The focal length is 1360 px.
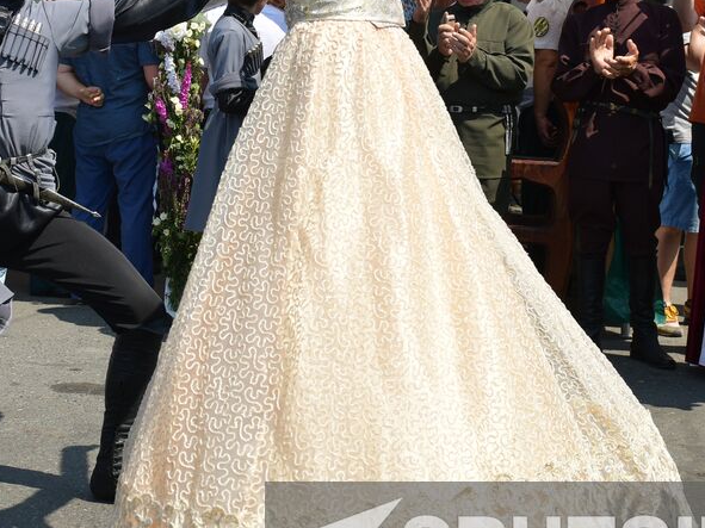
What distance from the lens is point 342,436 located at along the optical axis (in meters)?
2.76

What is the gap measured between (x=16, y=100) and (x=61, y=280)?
22.3 inches

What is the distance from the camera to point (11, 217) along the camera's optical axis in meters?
4.00

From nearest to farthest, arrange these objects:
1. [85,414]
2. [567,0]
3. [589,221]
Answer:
[85,414] → [589,221] → [567,0]

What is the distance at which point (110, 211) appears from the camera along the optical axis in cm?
878

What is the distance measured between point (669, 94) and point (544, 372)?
3.80 m

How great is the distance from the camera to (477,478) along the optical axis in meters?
2.79

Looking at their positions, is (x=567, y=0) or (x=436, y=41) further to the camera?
(x=567, y=0)

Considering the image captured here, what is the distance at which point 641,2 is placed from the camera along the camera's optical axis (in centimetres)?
671

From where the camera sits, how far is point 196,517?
275cm

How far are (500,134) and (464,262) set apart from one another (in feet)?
13.3

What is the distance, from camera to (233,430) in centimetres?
278

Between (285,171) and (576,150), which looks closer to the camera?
(285,171)

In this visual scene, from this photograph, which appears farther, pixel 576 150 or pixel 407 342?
pixel 576 150

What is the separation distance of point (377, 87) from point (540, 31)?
5043 millimetres

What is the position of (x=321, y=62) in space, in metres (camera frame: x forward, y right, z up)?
(3.03, -0.07, 0.45)

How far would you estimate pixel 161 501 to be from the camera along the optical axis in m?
2.80

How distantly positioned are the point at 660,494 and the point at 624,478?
0.13 meters

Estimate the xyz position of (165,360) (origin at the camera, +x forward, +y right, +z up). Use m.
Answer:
(2.93, -0.40, -0.21)

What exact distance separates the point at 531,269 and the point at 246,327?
2.59 feet

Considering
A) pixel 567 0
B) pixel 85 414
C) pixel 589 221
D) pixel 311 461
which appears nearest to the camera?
pixel 311 461

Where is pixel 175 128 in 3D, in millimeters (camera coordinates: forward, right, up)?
(7680, -1003, 773)

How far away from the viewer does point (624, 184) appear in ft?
21.6
